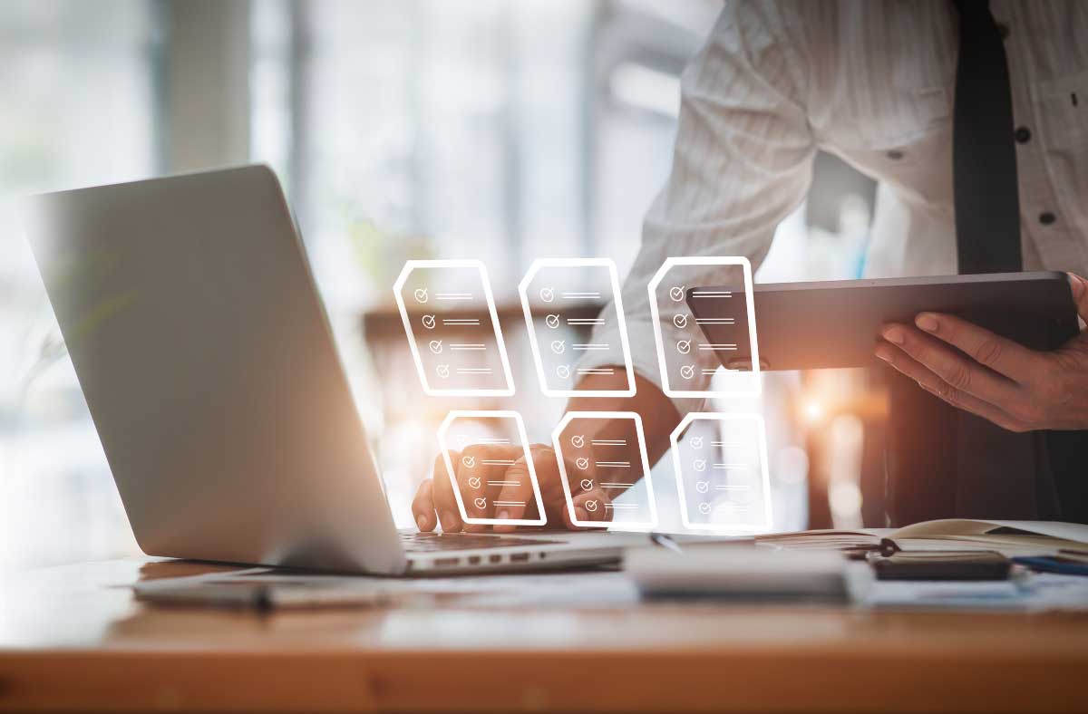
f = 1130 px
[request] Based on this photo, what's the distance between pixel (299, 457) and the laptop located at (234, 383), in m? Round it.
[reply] 0.05
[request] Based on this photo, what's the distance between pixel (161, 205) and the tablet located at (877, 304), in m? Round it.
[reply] 0.44
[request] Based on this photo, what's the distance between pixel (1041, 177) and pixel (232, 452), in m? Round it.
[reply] 0.82
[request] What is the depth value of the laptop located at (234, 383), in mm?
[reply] 595
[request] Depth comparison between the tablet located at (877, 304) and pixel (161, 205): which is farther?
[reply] tablet located at (877, 304)
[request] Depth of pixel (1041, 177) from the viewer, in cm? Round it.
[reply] 107
